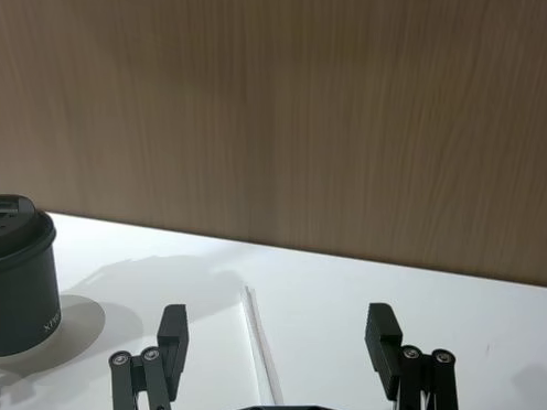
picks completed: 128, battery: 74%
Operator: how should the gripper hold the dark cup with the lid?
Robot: gently around the sides, keeping it upright
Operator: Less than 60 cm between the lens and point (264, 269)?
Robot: Yes
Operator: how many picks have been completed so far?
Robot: 128 picks
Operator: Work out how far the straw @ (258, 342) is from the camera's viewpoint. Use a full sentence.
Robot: Seen from the camera, the straw @ (258, 342) lies at a depth of 35.3 cm.
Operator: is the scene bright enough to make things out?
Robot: yes, it's well lit, with soft shadows on the white surface.
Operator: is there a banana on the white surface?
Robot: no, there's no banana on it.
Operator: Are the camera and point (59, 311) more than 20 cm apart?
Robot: Yes
